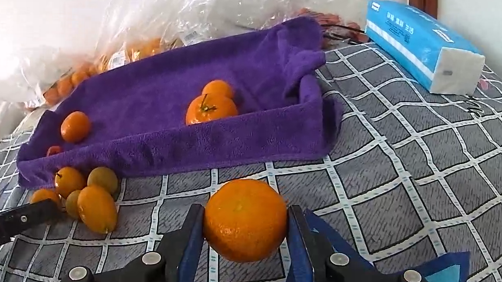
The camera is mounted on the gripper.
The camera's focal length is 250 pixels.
If the picture were mirrored top-to-bottom, would the blue tissue pack then sit nearer the top edge than the big orange at 244,224?
(a) yes (b) no
b
If the image's left-right axis were kept as is, which side of the blue tissue pack would the big orange at 244,224 be on: right or left?
(a) left (b) right
a
Suppose the blue tissue pack is pushed on its right side, camera view. Does it slide toward the big orange at 244,224?
(a) yes (b) no
a
Does the big orange at 244,224 fail to be farther from the lens than the blue tissue pack?
(a) no (b) yes
b
